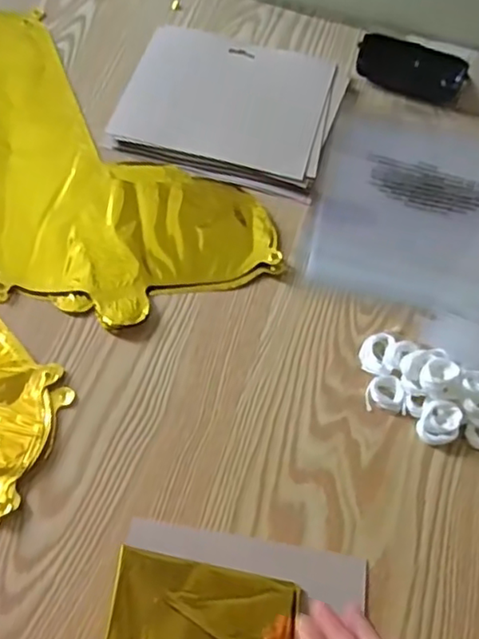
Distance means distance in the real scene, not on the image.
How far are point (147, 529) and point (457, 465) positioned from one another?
239mm

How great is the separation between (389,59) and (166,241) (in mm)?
346

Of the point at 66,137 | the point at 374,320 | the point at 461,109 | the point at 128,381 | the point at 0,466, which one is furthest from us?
the point at 461,109

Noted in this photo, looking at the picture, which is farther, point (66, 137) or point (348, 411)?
point (66, 137)

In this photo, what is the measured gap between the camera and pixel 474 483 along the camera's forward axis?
46.5cm

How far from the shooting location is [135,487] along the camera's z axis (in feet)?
1.400

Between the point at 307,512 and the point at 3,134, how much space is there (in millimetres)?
459

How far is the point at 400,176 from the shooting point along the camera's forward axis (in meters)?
0.641

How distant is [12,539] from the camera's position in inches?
15.50

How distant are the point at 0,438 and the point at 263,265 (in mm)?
265

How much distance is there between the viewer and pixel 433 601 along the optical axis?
0.410 meters

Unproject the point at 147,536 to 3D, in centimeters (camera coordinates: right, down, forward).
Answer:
(-6.4, 15.1, 40.6)

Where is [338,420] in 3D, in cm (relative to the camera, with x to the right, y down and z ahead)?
(7.5, 8.0, 47.9)

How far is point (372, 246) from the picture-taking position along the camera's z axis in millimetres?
587

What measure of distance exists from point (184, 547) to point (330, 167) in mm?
397

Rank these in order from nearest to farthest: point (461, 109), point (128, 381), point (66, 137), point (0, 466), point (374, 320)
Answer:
point (0, 466)
point (128, 381)
point (374, 320)
point (66, 137)
point (461, 109)

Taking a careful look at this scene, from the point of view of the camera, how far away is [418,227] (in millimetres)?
605

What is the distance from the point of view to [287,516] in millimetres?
430

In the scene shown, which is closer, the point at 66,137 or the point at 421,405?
the point at 421,405

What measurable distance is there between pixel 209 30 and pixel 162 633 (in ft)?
2.111

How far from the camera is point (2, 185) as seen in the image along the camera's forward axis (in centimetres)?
57.0

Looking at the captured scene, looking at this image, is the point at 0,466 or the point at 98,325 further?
the point at 98,325

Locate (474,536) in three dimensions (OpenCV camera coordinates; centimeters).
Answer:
(16.7, 15.6, 44.0)
